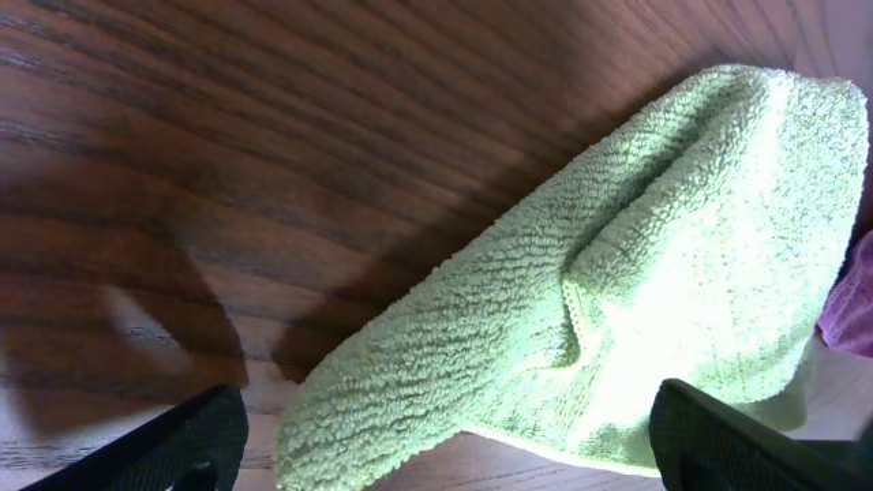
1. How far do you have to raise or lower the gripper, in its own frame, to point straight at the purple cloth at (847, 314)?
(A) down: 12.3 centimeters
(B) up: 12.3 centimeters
A
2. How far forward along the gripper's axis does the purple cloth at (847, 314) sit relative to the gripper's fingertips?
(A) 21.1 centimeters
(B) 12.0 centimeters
A
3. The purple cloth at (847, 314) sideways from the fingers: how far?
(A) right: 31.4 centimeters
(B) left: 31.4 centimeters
A
